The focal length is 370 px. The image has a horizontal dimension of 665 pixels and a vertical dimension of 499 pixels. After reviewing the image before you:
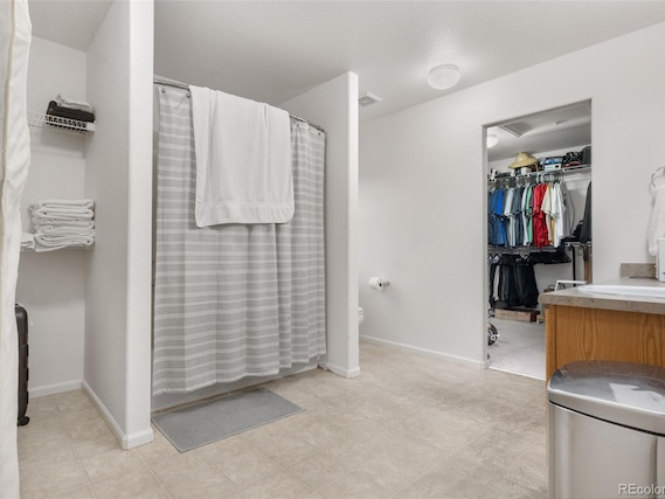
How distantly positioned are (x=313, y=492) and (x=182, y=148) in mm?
1863

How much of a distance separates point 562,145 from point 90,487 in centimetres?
573

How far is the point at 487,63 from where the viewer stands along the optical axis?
9.13ft

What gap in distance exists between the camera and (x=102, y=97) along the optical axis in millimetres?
2157

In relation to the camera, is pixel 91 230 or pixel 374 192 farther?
pixel 374 192

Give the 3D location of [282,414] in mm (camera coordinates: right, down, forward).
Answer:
(-298, 967, 2155)

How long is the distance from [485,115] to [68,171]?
3178mm

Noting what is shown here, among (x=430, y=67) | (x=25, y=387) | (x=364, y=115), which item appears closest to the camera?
(x=25, y=387)

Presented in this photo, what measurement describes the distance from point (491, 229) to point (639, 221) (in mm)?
2561

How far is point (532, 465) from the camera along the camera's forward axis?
5.52 feet

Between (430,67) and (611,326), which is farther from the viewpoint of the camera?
(430,67)

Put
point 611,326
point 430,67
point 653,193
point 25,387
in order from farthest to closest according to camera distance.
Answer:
1. point 430,67
2. point 653,193
3. point 25,387
4. point 611,326

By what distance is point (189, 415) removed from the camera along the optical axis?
2113mm

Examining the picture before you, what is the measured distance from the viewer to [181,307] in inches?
83.2

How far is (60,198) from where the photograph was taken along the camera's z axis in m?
2.43

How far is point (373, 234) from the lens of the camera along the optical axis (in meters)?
3.95

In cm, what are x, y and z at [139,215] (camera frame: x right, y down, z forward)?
(-95, -17, 179)

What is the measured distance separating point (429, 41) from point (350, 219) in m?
1.31

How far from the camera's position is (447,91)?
3.28m

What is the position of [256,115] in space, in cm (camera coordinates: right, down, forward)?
(-50, -88, 240)

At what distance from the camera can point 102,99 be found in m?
2.16

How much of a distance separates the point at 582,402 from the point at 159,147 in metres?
2.17

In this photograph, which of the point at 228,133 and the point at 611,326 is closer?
the point at 611,326
